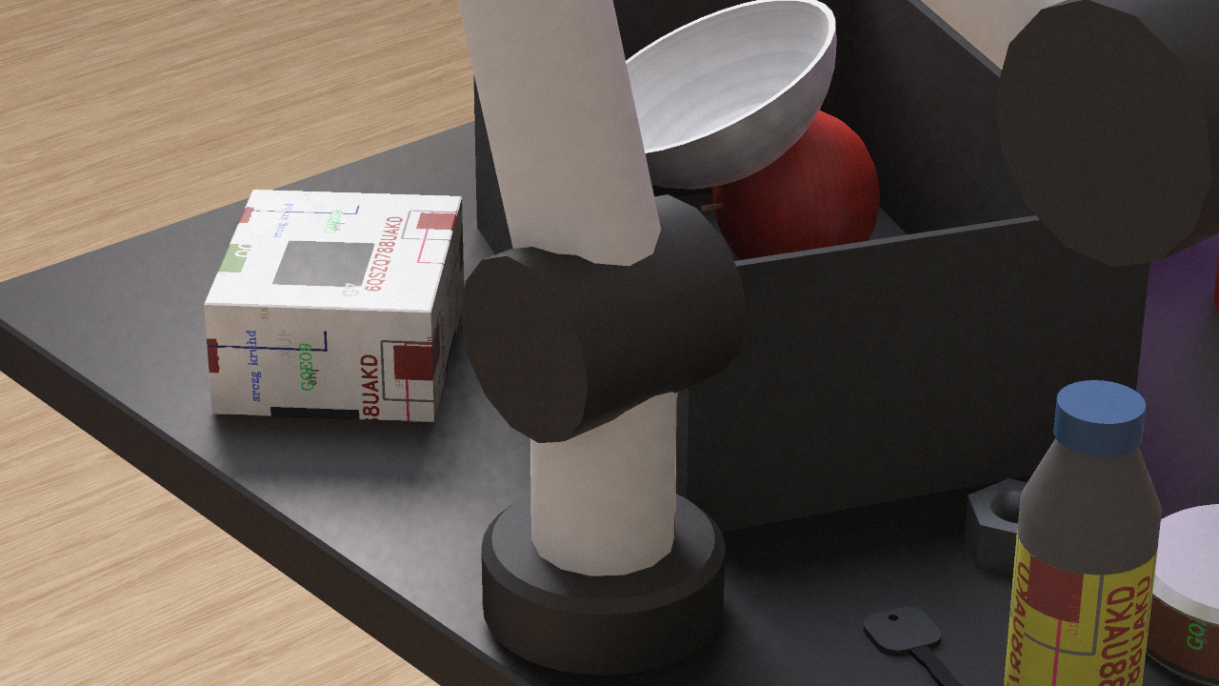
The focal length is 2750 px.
Would you say the surface at (x=629, y=9) sits under 1000 millimetres away from the camera? Return a boolean. False
Estimate depth: the bottle at (x=1086, y=548). Roughly is fine. Reply in plain English. Approximately 938 millimetres.
Camera distance of the key at (x=909, y=639)? Roughly is fine. Reply in plain English. Somewhere near 1043 millimetres.
